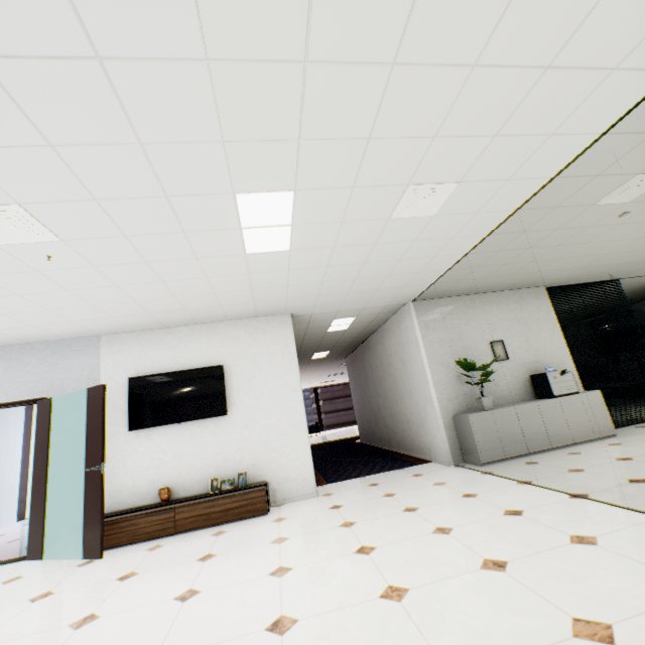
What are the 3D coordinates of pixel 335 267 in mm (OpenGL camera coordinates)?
(165, 721, -4234)

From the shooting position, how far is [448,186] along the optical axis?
9.71 feet

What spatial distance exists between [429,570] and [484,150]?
10.6 ft

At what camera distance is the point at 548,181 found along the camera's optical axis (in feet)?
10.3

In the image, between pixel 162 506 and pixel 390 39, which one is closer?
pixel 390 39

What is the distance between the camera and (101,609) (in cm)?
261

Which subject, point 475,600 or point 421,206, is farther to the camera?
point 421,206

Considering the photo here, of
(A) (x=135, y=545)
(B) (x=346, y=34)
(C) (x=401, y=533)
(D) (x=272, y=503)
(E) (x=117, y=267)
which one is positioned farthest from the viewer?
(D) (x=272, y=503)

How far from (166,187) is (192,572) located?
3.39m

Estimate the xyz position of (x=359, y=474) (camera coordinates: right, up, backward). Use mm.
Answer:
(692, -2851, -6062)

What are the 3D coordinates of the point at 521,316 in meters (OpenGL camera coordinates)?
(4.04, 0.11, -6.55)

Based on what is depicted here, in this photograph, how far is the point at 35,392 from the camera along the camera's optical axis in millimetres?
4883

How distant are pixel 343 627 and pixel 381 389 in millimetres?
6730

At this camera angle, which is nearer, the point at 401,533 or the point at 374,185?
the point at 374,185

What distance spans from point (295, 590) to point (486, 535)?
64.5 inches

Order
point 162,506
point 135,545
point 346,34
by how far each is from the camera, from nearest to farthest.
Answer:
point 346,34 < point 135,545 < point 162,506

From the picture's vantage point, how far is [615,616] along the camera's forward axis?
1.63 metres

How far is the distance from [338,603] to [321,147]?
3108 millimetres

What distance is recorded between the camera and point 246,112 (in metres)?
1.93

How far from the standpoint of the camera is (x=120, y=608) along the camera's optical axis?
2.57 m

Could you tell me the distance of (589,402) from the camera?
5641mm

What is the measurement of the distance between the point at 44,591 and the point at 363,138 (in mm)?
5031

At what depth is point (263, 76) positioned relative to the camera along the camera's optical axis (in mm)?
1744
